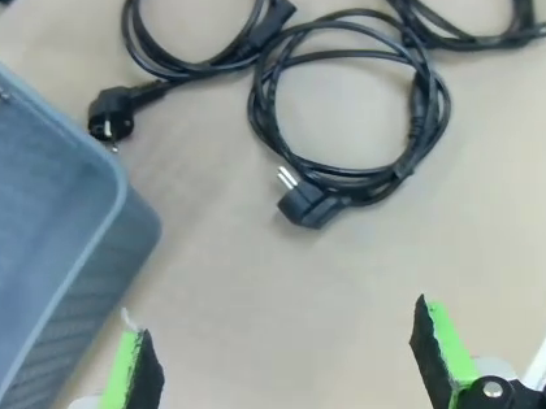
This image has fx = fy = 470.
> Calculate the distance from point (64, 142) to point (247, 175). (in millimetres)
They're about 160 millimetres apart.
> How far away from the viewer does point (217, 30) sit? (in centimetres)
I'd estimate 39.4 centimetres.
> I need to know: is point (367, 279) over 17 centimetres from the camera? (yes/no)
yes
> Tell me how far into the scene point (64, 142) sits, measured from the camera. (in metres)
Depth: 0.371 metres.
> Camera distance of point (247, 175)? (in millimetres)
Approximately 368 millimetres.
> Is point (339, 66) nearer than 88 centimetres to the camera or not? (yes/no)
yes
